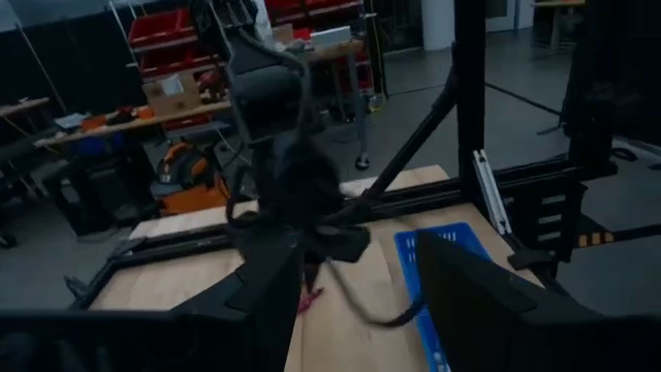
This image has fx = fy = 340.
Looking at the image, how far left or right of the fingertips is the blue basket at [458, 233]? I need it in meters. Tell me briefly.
From here, 0.179m right.
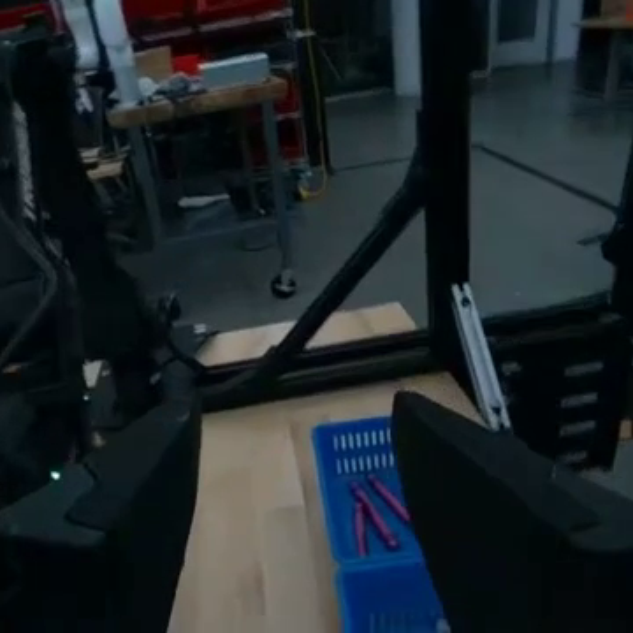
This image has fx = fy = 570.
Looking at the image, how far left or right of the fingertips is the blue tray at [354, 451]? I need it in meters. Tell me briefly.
From here, 0.085m right.
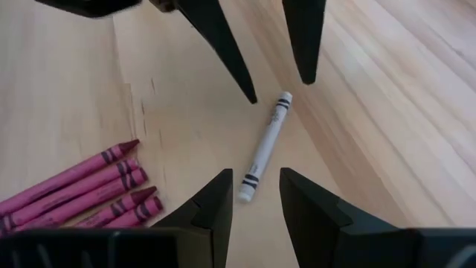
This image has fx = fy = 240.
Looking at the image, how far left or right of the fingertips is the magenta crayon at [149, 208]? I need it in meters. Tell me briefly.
From here, 0.056m left.
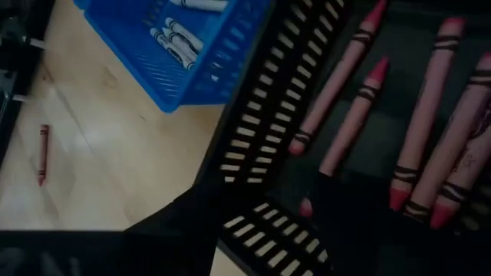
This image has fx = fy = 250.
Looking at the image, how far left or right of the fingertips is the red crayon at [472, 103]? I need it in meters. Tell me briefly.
From here, 0.080m right.
